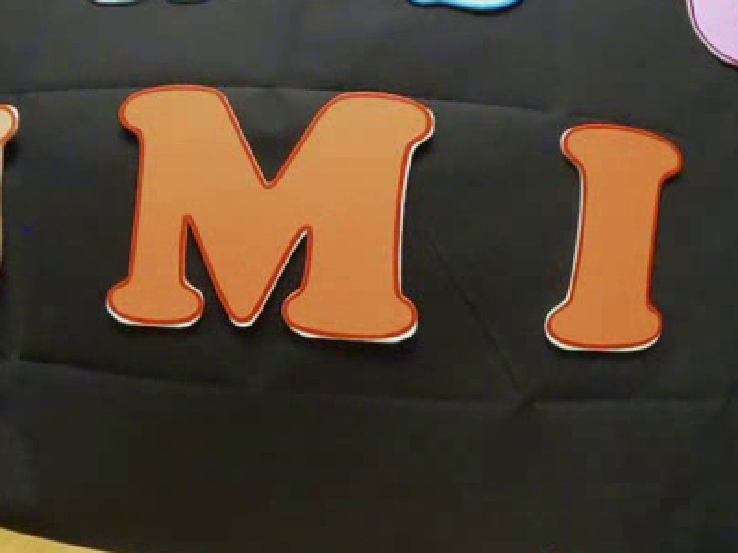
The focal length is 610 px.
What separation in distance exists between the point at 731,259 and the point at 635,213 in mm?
135

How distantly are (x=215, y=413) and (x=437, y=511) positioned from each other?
253 millimetres

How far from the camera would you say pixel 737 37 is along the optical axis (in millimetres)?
570

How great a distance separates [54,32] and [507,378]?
65.0cm

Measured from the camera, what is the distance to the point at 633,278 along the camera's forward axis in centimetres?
54.9

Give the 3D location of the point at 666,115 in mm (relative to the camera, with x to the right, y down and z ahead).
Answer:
(319, -200, 559)

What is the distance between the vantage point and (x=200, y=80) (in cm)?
54.5

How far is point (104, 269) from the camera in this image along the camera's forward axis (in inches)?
21.61

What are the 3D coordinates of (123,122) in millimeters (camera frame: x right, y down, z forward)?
(-246, -177, 541)

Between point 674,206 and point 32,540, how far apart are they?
85.5 centimetres

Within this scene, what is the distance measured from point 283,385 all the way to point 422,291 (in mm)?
166

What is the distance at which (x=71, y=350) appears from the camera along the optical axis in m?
0.553

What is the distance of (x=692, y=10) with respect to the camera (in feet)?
1.869

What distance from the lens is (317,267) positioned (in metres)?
0.537

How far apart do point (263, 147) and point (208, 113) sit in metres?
0.069

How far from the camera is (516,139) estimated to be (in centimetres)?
55.1

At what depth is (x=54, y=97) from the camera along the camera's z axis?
0.548 m

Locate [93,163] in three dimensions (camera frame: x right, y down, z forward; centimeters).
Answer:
(-28.1, -13.4, 54.9)
